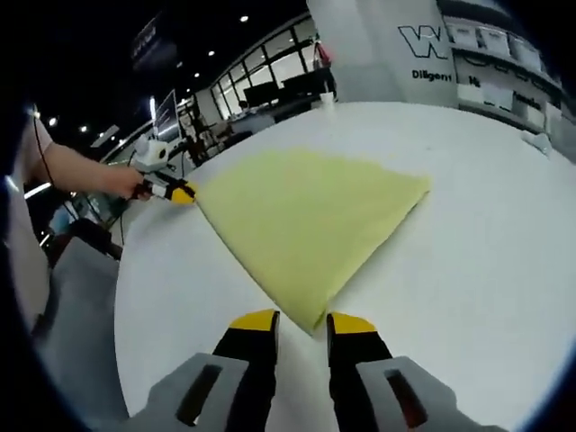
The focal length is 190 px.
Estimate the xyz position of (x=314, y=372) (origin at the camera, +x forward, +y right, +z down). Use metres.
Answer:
(0.095, 0.010, 0.094)

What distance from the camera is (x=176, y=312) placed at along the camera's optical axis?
15.9cm

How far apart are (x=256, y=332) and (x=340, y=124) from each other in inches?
22.02

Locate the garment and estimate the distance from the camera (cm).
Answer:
(306, 220), 19.0 cm

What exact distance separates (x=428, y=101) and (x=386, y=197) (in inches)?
97.82

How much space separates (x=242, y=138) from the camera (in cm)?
244.5

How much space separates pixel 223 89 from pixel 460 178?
6987 millimetres

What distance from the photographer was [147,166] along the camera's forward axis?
0.289 metres

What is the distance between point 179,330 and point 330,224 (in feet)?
0.608

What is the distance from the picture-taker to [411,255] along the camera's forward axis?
13.7 centimetres

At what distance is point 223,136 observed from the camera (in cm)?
416.6

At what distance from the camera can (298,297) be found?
0.133 m

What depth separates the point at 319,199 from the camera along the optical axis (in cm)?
21.0

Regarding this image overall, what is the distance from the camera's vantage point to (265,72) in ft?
11.429

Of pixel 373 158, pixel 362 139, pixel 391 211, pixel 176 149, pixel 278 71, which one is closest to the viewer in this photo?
pixel 391 211

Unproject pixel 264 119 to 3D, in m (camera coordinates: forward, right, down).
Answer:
(2.052, -0.428, -1.302)

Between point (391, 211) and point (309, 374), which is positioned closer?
point (309, 374)

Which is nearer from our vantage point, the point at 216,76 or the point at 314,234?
the point at 314,234
